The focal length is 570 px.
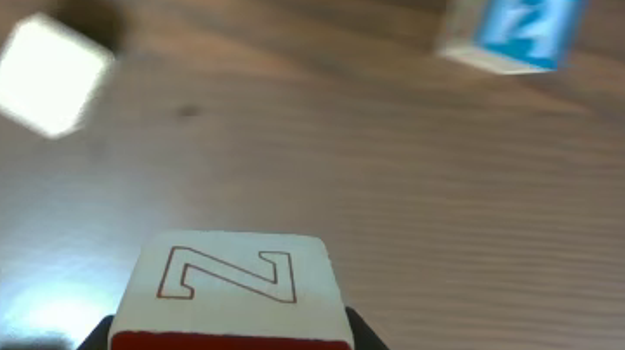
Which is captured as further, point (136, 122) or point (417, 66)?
point (417, 66)

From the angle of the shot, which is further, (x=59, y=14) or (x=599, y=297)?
(x=599, y=297)

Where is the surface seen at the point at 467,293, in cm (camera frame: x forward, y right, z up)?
(25.0, 6.3, -4.9)

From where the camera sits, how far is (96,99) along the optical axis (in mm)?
206

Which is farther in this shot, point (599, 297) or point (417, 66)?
point (599, 297)

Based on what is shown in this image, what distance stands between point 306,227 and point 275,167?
0.092ft

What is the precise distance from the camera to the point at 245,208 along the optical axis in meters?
0.225

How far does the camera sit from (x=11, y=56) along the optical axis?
6.70 inches

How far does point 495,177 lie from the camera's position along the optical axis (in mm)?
245

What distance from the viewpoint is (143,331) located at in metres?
0.068

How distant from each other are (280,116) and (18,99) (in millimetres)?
98

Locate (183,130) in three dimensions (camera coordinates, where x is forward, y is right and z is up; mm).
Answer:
(215, -51, 17)

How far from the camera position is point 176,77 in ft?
0.695

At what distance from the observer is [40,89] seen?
0.571 feet

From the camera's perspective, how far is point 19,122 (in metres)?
0.201

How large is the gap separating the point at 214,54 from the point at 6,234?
0.108m

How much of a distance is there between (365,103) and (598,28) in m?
0.099

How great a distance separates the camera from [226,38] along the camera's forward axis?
21.4 centimetres

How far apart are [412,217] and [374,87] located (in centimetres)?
5.5

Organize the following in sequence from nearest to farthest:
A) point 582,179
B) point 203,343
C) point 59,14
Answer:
point 203,343
point 59,14
point 582,179

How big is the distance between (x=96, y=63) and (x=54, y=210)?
6.7 centimetres

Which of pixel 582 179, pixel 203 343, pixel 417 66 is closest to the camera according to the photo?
pixel 203 343

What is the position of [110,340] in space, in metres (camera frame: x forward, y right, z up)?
(0.068, -0.025, -0.021)
